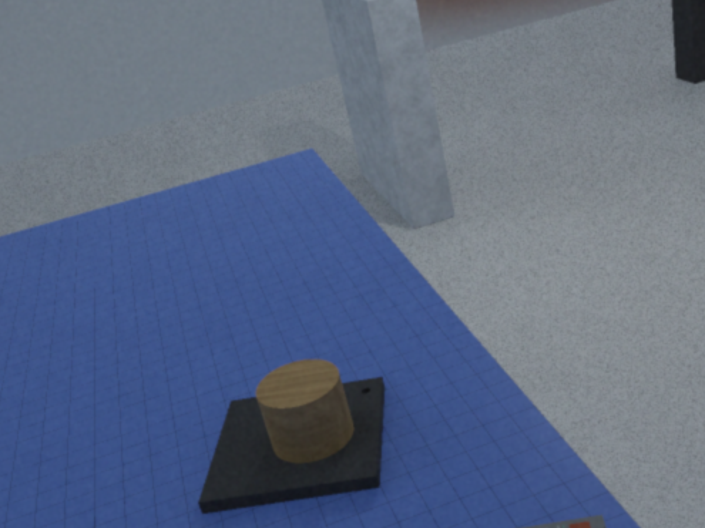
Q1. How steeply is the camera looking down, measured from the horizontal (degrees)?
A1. 25°

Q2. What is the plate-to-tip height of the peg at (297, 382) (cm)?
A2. 4.3 centimeters

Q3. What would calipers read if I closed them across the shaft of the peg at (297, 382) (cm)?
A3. 5.4 centimeters

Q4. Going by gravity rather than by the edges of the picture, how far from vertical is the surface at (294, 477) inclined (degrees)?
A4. 90°

